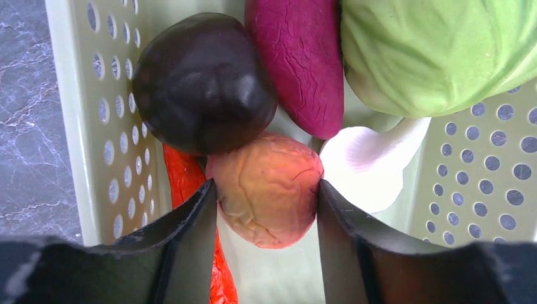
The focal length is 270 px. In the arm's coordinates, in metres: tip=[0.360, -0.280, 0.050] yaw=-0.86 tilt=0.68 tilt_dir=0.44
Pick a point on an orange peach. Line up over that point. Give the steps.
Orange peach: at (267, 190)
Going straight down, the gripper lands at: (269, 186)
Offset right in the image: about -0.005 m
Offset up in the image: about 0.006 m
Image right, in the arm's axes = (cos(yaw), sin(yaw)) = (cos(-0.86), sin(-0.86)) = (0.652, -0.758)
Image up, in the arm's axes = (-sin(yaw), cos(yaw)) = (0.758, 0.652)
Move = offset right * image right + offset up * image up = -0.005 * (0.652, -0.758) + 0.006 * (0.758, 0.652) = (0.001, 0.008) m
Target = tip + move = (0.360, -0.280) + (0.001, 0.008) = (0.361, -0.272) m
Distance to move = sqrt(0.001^2 + 0.008^2) = 0.008 m
Lined up already (within 0.02 m)? 0.008 < 0.02, so yes
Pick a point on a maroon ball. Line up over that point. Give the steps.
Maroon ball: at (203, 83)
Going straight down, the gripper lands at: (269, 186)
Offset right in the image: about -0.031 m
Offset up in the image: about 0.054 m
Image right, in the arm's axes = (cos(yaw), sin(yaw)) = (cos(-0.86), sin(-0.86)) = (0.652, -0.758)
Image up, in the arm's axes = (-sin(yaw), cos(yaw)) = (0.758, 0.652)
Move = offset right * image right + offset up * image up = -0.031 * (0.652, -0.758) + 0.054 * (0.758, 0.652) = (0.021, 0.059) m
Target = tip + move = (0.360, -0.280) + (0.021, 0.059) = (0.381, -0.221) m
Distance to move = sqrt(0.021^2 + 0.059^2) = 0.063 m
Lined up already (within 0.02 m)? 0.063 >= 0.02, so no
